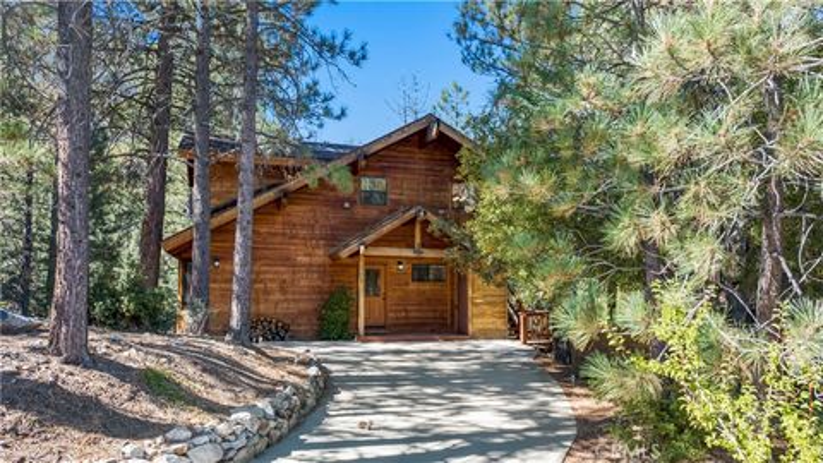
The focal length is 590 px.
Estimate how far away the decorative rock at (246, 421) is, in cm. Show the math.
Endpoints: (233, 412), (259, 427)
True span ≈ 29.0 cm
Span in pixels = sqrt((259 - 233)^2 + (427 - 412)^2) = 30 px
Depth = focal length * true span / span in pixels = 590 * 29.0 / 30 = 570.3 cm
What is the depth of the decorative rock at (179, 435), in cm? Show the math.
Endpoints: (163, 435), (192, 433)
True span ≈ 24.4 cm
Span in pixels = sqrt((192 - 163)^2 + (435 - 433)^2) = 29 px
Depth = focal length * true span / span in pixels = 590 * 24.4 / 29 = 496.4 cm
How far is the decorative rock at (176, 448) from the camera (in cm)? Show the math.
Endpoints: (164, 449), (189, 449)
True span ≈ 20.3 cm
Span in pixels = 189 - 164 = 25 px
Depth = focal length * true span / span in pixels = 590 * 20.3 / 25 = 479.1 cm
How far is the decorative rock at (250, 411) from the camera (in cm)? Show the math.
Endpoints: (231, 411), (264, 413)
True span ≈ 33.0 cm
Span in pixels = sqrt((264 - 231)^2 + (413 - 411)^2) = 33 px
Depth = focal length * true span / span in pixels = 590 * 33.0 / 33 = 590.0 cm
